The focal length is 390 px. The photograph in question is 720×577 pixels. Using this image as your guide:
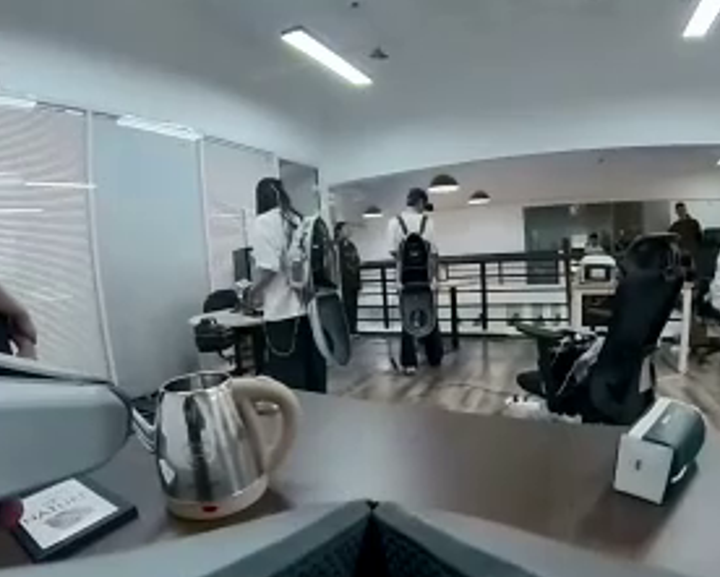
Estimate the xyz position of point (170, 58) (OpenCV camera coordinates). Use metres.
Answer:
(-1.705, -2.078, 3.128)

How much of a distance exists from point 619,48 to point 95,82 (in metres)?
4.935

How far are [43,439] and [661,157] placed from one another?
5250mm

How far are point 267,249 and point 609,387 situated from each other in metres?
1.836

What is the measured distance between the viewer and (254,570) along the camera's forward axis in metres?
0.065

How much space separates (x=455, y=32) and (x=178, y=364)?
178.38 inches

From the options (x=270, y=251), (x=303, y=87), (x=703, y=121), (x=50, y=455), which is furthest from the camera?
(x=303, y=87)

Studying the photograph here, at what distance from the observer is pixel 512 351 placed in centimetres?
399.7

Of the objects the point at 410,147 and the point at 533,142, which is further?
the point at 410,147

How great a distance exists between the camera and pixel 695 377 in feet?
8.512

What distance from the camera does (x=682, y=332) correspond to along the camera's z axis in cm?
285.0

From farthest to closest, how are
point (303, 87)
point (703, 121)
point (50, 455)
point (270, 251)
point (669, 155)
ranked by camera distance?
1. point (303, 87)
2. point (669, 155)
3. point (703, 121)
4. point (270, 251)
5. point (50, 455)

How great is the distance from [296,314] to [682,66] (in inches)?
180.04

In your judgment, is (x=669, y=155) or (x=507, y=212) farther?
(x=507, y=212)

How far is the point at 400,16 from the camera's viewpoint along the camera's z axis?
150.00 inches

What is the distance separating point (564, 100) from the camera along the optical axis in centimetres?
380.3

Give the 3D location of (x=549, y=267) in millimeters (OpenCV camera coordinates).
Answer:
(2268, -271, 4432)

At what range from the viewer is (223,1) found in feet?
10.460

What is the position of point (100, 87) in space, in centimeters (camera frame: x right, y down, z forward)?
(-200.9, -157.2, 259.8)

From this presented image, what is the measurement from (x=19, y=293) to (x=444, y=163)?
432.2 centimetres

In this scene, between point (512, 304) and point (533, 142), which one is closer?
point (533, 142)

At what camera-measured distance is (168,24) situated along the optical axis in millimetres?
3047

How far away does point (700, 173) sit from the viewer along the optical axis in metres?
3.487
